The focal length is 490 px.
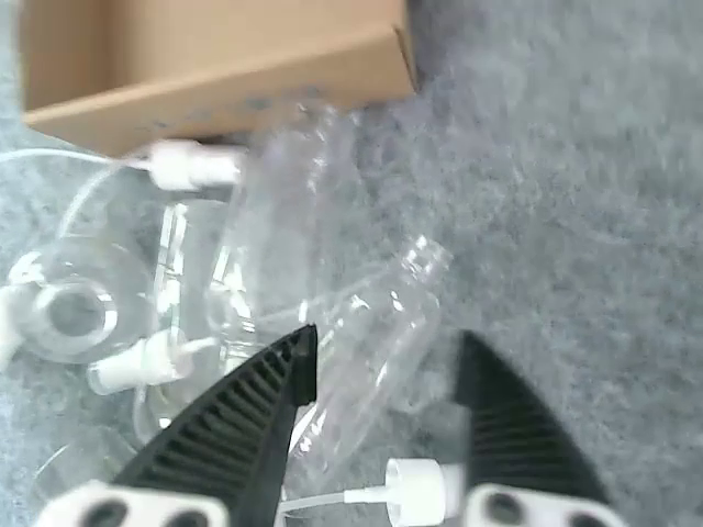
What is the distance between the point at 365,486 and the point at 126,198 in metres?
0.179

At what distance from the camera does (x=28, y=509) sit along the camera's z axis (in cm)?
25.2

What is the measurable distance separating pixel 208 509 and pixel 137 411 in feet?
0.609

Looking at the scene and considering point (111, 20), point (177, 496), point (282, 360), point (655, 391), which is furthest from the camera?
point (111, 20)

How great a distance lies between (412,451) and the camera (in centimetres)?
20.3

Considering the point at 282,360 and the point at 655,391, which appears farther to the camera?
the point at 655,391

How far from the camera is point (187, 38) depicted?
9.82 inches

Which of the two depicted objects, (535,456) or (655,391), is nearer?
(535,456)

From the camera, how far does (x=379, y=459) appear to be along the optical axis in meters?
0.207

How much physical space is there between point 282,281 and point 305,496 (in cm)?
9.3

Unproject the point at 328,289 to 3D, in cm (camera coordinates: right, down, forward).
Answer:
(-1.4, 1.1, 21.8)

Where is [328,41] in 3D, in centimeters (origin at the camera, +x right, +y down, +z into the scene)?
(-1.2, -8.1, 18.0)

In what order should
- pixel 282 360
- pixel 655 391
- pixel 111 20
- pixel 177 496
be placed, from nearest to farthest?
pixel 177 496
pixel 282 360
pixel 655 391
pixel 111 20

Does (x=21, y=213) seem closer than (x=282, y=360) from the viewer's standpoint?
No

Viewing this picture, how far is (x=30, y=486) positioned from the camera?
25.3 centimetres

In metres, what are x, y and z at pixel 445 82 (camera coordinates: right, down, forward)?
(0.036, -0.078, 0.212)

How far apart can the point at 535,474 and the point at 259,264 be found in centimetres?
16.6

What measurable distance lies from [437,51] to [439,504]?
0.182 metres

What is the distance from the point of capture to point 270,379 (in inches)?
4.39

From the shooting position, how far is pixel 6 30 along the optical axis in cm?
28.8

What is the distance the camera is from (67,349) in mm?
251

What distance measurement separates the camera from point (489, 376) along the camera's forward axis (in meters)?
0.114

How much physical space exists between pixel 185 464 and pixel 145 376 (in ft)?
0.519
